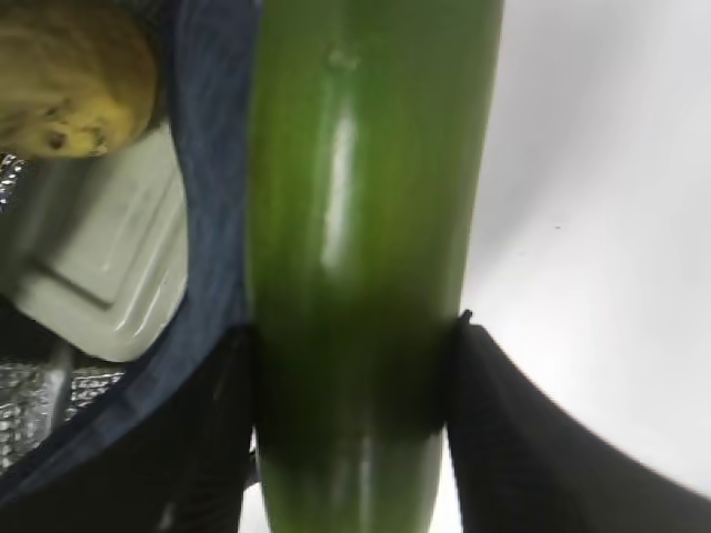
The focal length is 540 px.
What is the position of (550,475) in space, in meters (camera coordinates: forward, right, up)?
(0.067, 0.023, -0.028)

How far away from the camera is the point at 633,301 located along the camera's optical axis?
270 mm

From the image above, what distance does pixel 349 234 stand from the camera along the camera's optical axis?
96 mm

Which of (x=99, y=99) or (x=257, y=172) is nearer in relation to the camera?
(x=257, y=172)

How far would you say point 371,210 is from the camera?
0.312 ft

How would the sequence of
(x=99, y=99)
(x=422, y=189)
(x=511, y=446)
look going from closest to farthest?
(x=511, y=446)
(x=422, y=189)
(x=99, y=99)

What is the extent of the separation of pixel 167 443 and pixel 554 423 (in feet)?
0.18

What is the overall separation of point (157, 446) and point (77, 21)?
0.711 feet

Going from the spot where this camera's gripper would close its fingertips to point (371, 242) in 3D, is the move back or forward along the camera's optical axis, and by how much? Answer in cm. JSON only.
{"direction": "back", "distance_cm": 2.5}

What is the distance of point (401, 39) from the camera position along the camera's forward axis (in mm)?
89

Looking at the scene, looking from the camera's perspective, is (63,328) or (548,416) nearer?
(548,416)

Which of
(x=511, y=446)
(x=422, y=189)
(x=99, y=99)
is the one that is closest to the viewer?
(x=511, y=446)

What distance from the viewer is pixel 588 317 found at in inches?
10.83

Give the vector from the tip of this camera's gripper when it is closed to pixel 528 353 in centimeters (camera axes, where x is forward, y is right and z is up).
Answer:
(16.0, 8.9, -3.0)

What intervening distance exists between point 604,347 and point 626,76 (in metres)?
0.13

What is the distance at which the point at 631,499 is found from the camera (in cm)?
6.1

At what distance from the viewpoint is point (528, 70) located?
10.86 inches

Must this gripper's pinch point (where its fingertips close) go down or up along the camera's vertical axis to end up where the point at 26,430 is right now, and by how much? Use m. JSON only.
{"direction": "down", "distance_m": 0.058}

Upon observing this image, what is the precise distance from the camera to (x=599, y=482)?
6.5 cm

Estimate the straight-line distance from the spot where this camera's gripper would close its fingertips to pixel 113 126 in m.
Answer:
0.18

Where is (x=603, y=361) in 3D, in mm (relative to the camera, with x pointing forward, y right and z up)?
(274, 123, -58)

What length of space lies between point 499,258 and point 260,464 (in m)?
0.19

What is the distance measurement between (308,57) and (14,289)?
0.25 meters

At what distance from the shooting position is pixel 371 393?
0.10 m

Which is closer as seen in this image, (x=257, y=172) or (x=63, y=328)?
(x=257, y=172)

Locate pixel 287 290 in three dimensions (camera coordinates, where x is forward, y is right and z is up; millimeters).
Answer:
(101, -13, -8)

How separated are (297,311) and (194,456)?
0.117ft
